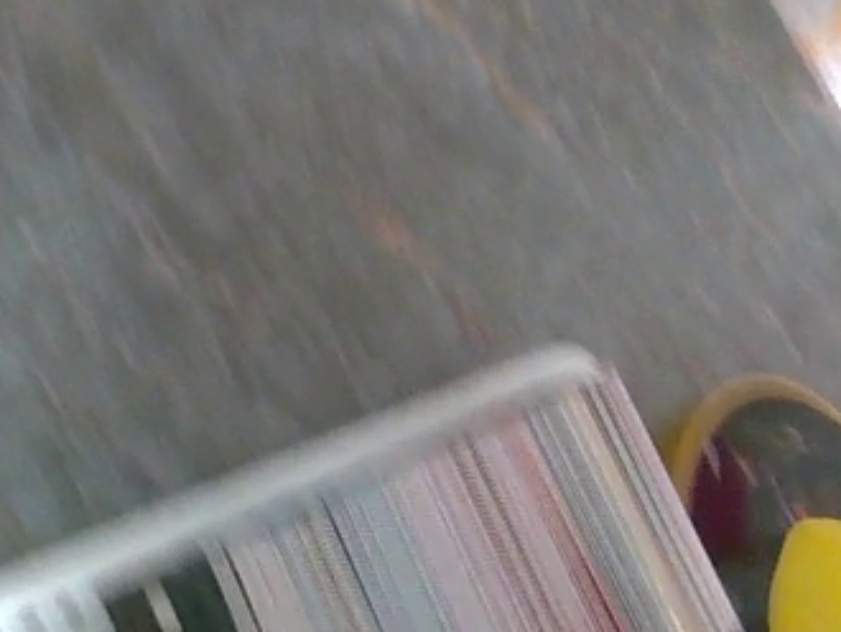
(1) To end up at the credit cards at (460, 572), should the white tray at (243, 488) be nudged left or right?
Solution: Right.
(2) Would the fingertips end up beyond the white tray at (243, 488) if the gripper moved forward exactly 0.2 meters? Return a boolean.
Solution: True
